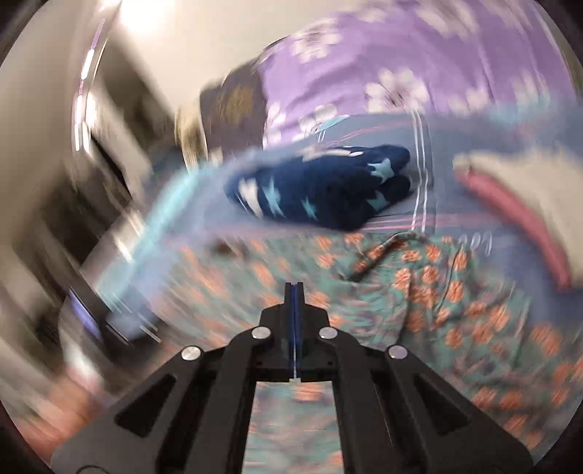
Looking at the point at [149, 231] and the point at [147, 205], what sits nearer the lens is the point at [149, 231].
Measured point to point, the point at [380, 365] and the point at [149, 231] are 835mm apart.
The point at [433, 270] is at a depth of 165mm.
From the lens, the point at [149, 117] is about 3050mm away.
The point at [392, 175] sits 298mm from the camera.
